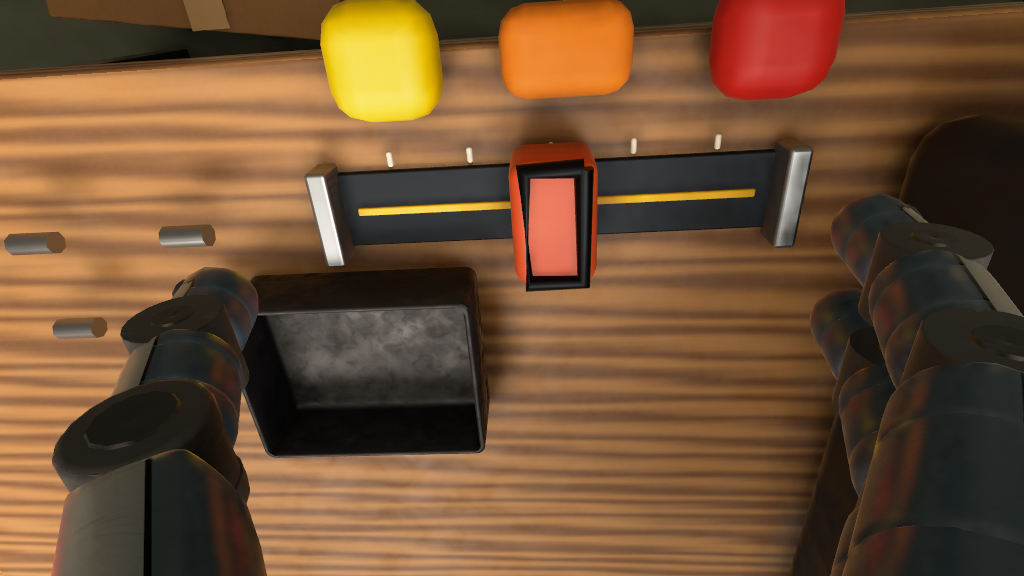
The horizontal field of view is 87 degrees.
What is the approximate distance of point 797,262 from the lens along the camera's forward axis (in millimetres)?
408

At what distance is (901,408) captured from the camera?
0.06m

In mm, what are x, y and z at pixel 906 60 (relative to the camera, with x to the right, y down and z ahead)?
(247, -143, 339)

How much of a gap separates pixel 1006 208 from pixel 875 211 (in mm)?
250

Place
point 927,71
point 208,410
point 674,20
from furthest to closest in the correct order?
1. point 674,20
2. point 927,71
3. point 208,410

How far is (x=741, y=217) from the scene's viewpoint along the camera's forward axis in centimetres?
38.6

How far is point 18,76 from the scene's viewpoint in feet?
1.19

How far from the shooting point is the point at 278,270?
1.397 feet

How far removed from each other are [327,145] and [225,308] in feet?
0.96

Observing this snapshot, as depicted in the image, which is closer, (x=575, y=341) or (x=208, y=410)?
(x=208, y=410)

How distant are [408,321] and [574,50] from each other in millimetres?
243

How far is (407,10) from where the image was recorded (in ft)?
0.99

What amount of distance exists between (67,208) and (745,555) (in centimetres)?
69.6

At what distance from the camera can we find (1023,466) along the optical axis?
49 mm

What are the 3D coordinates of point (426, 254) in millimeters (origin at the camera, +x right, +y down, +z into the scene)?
(-66, -26, 415)

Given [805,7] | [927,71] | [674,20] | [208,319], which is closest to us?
[208,319]

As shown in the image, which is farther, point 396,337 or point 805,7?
point 396,337

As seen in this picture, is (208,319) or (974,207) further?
(974,207)

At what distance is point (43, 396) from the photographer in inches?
19.58

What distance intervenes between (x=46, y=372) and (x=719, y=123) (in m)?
0.60

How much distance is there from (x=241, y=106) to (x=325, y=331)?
18.1 cm

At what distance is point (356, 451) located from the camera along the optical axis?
43.8 centimetres

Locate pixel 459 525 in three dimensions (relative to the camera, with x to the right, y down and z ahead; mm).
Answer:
(-55, 249, 566)
